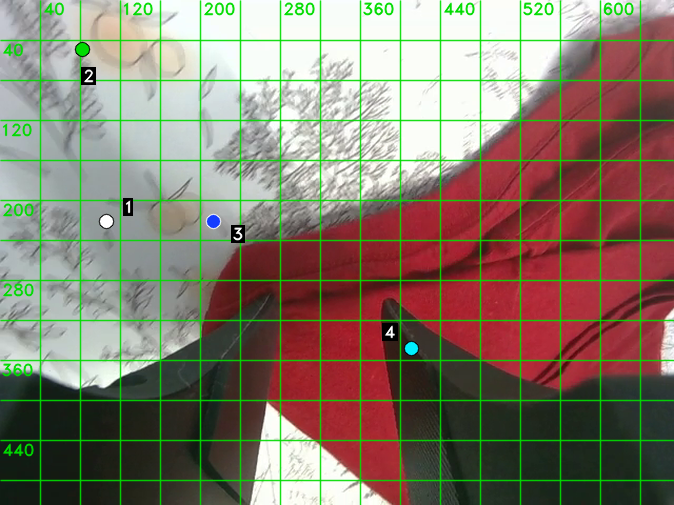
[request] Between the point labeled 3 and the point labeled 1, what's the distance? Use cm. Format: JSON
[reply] {"estimate_cm": 3.0}
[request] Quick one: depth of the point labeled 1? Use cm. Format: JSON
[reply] {"estimate_cm": 11.6}
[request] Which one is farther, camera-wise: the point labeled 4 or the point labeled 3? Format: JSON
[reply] {"estimate": "point labeled 3"}
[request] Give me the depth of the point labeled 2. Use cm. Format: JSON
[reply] {"estimate_cm": 9.5}
